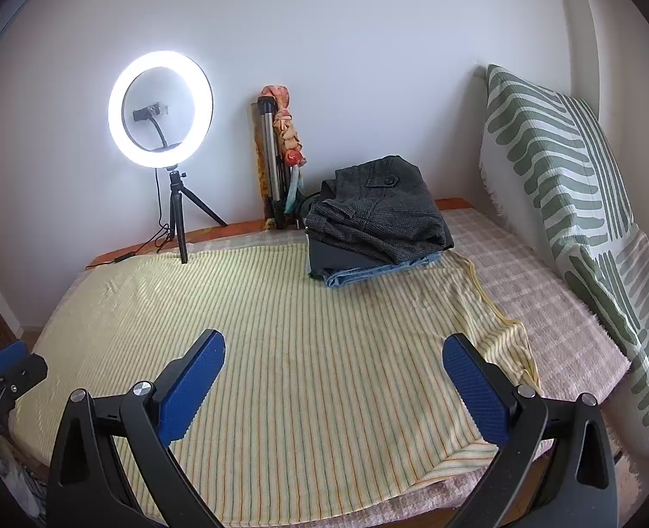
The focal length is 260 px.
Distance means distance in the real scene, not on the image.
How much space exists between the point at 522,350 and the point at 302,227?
48.2 centimetres

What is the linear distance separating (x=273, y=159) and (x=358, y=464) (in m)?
0.53

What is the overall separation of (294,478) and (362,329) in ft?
0.68

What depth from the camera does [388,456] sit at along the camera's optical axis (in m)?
0.20

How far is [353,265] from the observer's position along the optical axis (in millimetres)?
388

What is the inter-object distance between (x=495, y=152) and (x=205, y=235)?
29.18 inches

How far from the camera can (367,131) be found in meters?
0.55

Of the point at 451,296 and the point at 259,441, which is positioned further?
the point at 451,296

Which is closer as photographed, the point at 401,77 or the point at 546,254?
the point at 546,254

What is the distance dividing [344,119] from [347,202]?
0.845 feet

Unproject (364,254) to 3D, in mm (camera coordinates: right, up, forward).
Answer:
(59, 14, 392)

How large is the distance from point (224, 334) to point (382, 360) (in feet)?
0.72

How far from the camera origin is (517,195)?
0.47m

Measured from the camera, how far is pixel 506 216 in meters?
0.51

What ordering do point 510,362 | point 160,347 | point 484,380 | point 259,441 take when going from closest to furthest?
point 484,380
point 259,441
point 510,362
point 160,347

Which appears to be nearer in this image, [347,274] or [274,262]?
[347,274]

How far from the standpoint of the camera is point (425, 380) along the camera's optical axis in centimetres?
26.5

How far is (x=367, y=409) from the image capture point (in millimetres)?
249

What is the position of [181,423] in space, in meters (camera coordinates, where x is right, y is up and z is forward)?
(-0.047, -0.052, 0.066)

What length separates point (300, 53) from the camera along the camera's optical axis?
428 millimetres

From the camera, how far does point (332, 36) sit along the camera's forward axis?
0.41m

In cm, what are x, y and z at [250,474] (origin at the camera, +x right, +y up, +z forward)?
(-7.5, -20.8, 19.4)

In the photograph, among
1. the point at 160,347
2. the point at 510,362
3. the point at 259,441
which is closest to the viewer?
the point at 259,441
